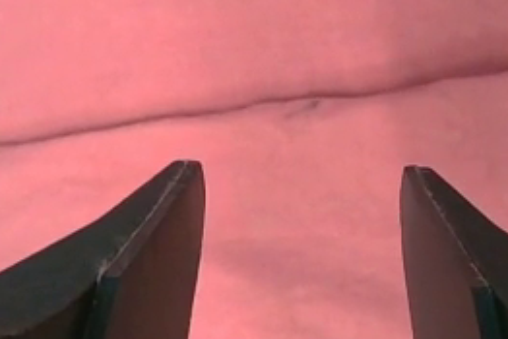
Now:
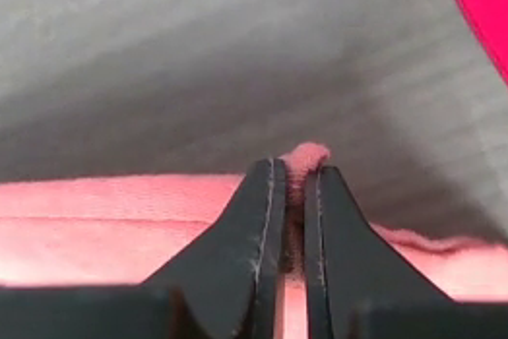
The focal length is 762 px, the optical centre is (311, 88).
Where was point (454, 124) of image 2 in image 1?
out of view
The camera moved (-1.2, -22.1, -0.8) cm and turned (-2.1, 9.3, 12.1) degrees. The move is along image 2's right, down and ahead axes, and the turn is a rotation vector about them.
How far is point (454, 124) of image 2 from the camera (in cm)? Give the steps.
In image 1: out of view, so can't triangulate
Depth by eye ≈ 20.8 cm
